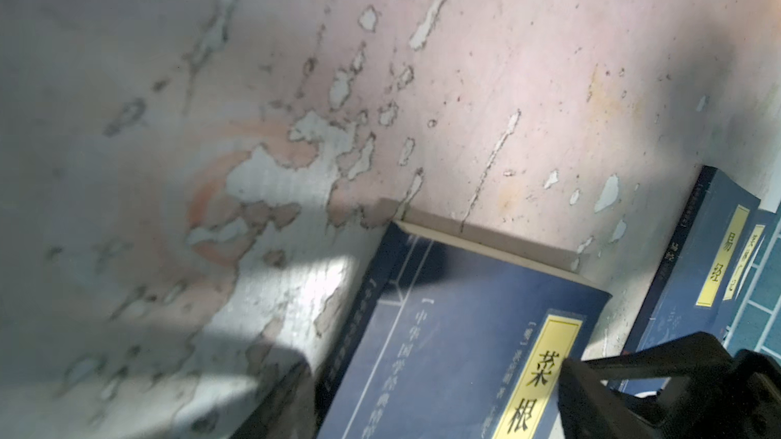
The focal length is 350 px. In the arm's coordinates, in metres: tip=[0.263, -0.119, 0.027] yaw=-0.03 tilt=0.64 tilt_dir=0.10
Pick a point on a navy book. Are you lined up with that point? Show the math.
Navy book: at (466, 323)
Where the gripper would land if lowered vertically: (414, 356)
Gap right in the picture ≈ 0.019 m
Gap up in the picture ≈ 0.001 m
Picture right, in the arm's axes = (cos(yaw), sin(yaw)) = (cos(-0.03), sin(-0.03)) = (1.000, -0.030)
Picture up, in the arm's axes = (-sin(yaw), cos(yaw)) = (0.030, 1.000)
Move = gap right × picture right + gap up × picture up = 0.019 × (1.000, -0.030) + 0.001 × (0.030, 1.000) = (0.019, 0.000) m
Goal = tip + move = (0.263, -0.119) + (0.019, 0.000) = (0.282, -0.119) m
Length of the move = √(0.019² + 0.000²) = 0.019 m
Lined up (within 0.02 m)? 0.019 < 0.02, so yes
